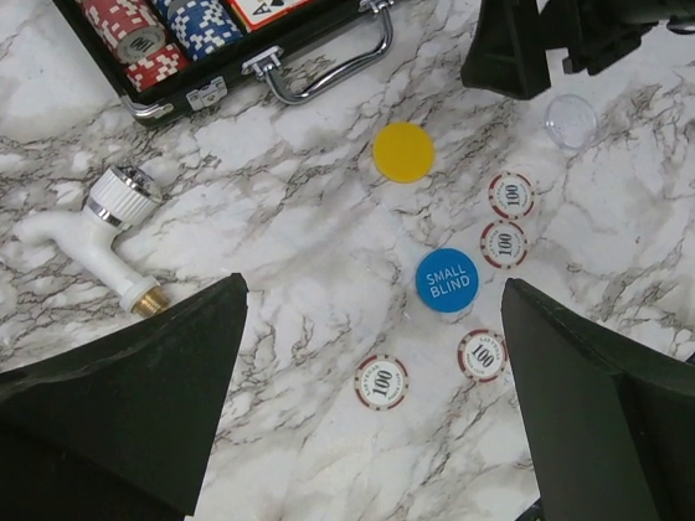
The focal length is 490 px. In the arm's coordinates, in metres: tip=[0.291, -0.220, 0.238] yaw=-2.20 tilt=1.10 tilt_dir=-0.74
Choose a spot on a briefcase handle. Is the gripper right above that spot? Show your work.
Briefcase handle: at (264, 65)
Where the gripper would land: (323, 316)
Offset right in the picture ≈ -0.050 m
Offset up in the picture ≈ 0.180 m
Picture right, in the arm's axes = (cos(yaw), sin(yaw)) = (cos(-2.20), sin(-2.20)) = (-0.589, -0.808)
Picture up, in the arm's axes = (-sin(yaw), cos(yaw)) = (0.808, -0.589)
Move = offset right × picture right + offset up × picture up = -0.050 × (-0.589, -0.808) + 0.180 × (0.808, -0.589) = (0.175, -0.066) m
New position = tip + move = (0.291, -0.220) + (0.175, -0.066) = (0.466, -0.286) m
Distance to move = √(0.175² + (-0.066)²) = 0.187 m
Lined up (within 0.02 m)? 0.187 ≥ 0.02, so no
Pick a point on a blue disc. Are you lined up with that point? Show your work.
Blue disc: at (447, 276)
Where the gripper would land: (323, 316)
Offset right in the picture ≈ 0.095 m
Offset up in the picture ≈ 0.032 m
Picture right, in the arm's axes = (cos(yaw), sin(yaw)) = (cos(-2.20), sin(-2.20)) = (-0.589, -0.808)
Picture up, in the arm's axes = (-sin(yaw), cos(yaw)) = (0.808, -0.589)
Move = offset right × picture right + offset up × picture up = 0.095 × (-0.589, -0.808) + 0.032 × (0.808, -0.589) = (-0.030, -0.096) m
New position = tip + move = (0.291, -0.220) + (-0.030, -0.096) = (0.261, -0.316) m
Distance to move = √((-0.030)² + (-0.096)²) = 0.101 m
Lined up (within 0.02 m)? 0.101 ≥ 0.02, so no
